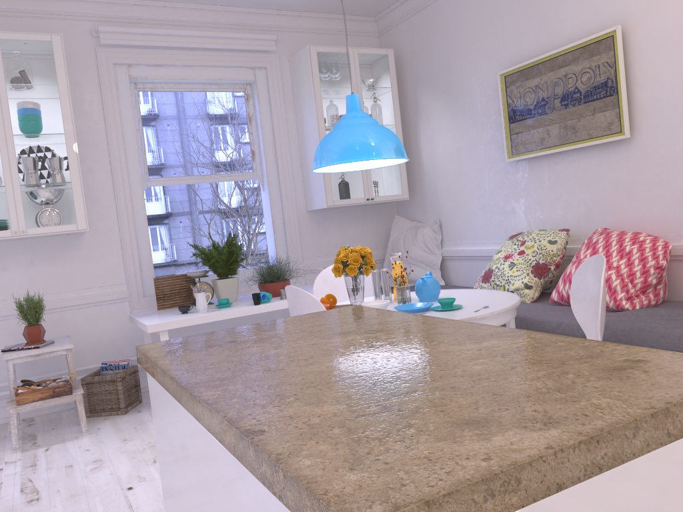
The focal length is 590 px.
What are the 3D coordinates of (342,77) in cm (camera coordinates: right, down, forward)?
(1, -147, 488)

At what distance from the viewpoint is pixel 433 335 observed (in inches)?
49.0

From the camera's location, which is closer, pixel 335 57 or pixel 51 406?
pixel 51 406

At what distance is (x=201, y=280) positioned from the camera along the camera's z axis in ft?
15.6

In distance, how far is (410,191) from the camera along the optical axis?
5381mm

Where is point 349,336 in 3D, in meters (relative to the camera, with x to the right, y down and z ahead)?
(0.02, 0.18, 1.34)

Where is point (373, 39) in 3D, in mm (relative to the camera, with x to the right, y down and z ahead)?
(294, -2006, 5481)

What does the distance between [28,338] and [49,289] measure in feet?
1.95

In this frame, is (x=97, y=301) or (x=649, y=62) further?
(x=97, y=301)

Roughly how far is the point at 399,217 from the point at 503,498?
482 centimetres

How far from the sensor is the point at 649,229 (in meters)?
3.36

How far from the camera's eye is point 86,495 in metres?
2.69

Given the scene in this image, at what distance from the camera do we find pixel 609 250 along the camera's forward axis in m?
3.24

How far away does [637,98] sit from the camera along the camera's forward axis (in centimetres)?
333

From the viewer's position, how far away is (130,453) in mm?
3162

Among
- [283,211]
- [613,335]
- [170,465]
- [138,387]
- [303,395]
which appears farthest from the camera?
[283,211]

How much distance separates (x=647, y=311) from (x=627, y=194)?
841mm

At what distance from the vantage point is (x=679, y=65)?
10.2 feet

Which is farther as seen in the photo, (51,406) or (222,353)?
(51,406)

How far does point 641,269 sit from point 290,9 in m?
3.49

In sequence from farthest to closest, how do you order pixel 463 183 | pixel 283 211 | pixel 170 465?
pixel 283 211
pixel 463 183
pixel 170 465

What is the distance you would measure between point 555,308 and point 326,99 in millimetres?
2526

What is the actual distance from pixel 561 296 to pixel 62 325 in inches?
134
